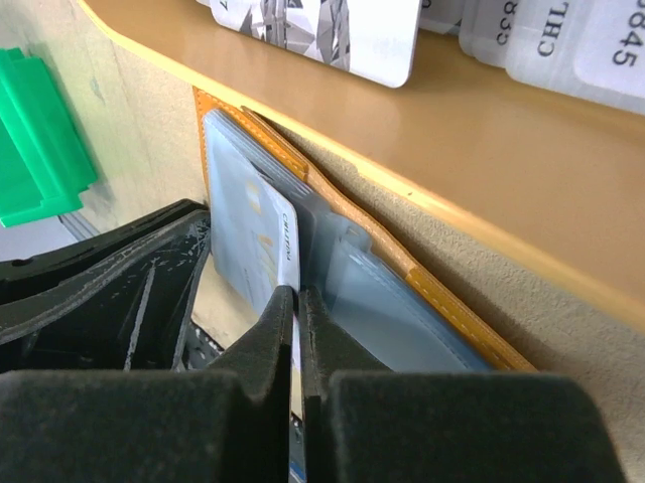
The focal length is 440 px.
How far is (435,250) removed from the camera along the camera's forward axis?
0.12 metres

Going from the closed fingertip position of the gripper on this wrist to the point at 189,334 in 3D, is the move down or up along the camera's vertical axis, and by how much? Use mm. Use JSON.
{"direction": "down", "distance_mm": 60}

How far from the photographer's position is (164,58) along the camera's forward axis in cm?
8.2

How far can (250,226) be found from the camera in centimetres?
16.0

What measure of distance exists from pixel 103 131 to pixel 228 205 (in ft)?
0.56

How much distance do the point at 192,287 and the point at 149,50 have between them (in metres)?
0.13

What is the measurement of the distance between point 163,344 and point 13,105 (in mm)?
223

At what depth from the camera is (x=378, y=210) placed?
12.3 centimetres

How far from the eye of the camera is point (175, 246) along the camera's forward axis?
18.7 centimetres

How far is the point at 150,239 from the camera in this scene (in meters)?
0.18

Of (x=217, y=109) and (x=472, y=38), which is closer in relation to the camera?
(x=472, y=38)

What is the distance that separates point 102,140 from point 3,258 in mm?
445

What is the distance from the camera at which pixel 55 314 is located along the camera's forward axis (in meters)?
0.15

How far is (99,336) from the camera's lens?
0.575 ft

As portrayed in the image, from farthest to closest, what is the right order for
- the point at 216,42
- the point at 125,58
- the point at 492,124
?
1. the point at 125,58
2. the point at 216,42
3. the point at 492,124

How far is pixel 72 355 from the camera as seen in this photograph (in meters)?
0.17

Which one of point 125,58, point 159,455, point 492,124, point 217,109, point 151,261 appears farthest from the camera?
point 125,58

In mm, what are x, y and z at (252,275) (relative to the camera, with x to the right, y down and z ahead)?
(-29, 14, 180)

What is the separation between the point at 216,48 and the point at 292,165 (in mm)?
51

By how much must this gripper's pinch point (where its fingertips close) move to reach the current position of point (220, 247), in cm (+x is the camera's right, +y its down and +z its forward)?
(-3.8, -1.5, 4.7)

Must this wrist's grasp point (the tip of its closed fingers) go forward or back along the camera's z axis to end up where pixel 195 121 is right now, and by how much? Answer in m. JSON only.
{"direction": "forward", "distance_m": 0.031}

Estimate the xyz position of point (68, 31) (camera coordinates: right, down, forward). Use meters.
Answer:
(-0.148, -0.122, 0.246)

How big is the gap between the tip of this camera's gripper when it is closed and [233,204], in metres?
0.04

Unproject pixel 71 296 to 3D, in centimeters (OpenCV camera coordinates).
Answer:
(-9.6, 2.1, 16.1)

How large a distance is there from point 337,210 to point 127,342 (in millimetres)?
118

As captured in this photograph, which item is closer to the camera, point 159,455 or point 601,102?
point 159,455
